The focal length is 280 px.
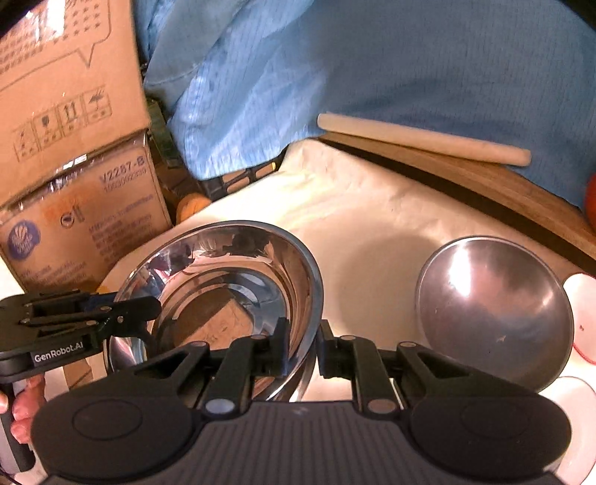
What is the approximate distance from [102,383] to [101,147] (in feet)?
0.691

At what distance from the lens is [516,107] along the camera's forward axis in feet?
0.588

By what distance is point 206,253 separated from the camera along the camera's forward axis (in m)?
0.206

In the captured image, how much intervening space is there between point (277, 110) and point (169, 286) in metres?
0.218

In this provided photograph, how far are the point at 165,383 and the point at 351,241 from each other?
0.760 ft

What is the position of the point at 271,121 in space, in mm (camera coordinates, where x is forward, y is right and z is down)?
(287, -35, -155)

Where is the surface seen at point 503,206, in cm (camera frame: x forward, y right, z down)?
(21.9, 19.8, -5.1)

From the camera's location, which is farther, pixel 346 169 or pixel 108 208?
pixel 346 169

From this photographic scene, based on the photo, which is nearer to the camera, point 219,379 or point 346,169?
point 219,379

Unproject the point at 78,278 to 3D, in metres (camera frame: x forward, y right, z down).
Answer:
(0.233, -0.248, 0.022)

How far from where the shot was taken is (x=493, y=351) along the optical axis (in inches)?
6.30

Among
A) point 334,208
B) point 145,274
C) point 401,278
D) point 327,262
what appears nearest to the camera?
point 145,274

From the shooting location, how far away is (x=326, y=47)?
0.235m

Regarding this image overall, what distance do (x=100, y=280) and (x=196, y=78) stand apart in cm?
23.8

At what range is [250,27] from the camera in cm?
16.5

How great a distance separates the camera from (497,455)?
3.2 cm

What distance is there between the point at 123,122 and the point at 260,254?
0.166 metres

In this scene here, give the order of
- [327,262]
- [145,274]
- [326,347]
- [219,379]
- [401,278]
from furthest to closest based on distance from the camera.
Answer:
[327,262] > [401,278] > [145,274] > [326,347] > [219,379]

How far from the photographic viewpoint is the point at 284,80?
258 mm

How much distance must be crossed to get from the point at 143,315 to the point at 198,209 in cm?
15.7

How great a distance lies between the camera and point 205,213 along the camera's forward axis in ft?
0.955

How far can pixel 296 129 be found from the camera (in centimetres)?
30.6
